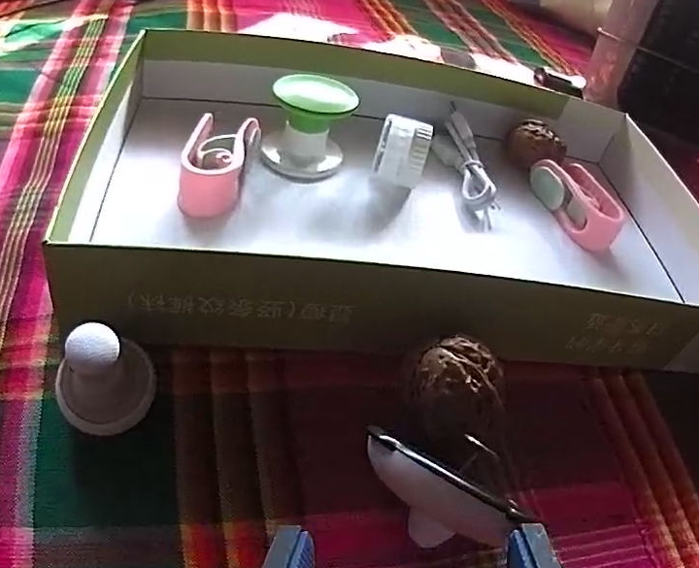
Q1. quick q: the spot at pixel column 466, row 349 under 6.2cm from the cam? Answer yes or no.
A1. no

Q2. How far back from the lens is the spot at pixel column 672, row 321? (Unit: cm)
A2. Approximately 17.5cm.

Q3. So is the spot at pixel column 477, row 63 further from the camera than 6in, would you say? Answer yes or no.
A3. yes

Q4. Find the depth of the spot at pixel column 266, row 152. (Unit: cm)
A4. Roughly 23.3cm.

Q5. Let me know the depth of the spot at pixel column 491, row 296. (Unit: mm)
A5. About 159mm.

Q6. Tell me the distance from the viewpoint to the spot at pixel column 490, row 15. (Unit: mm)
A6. Close to 491mm.

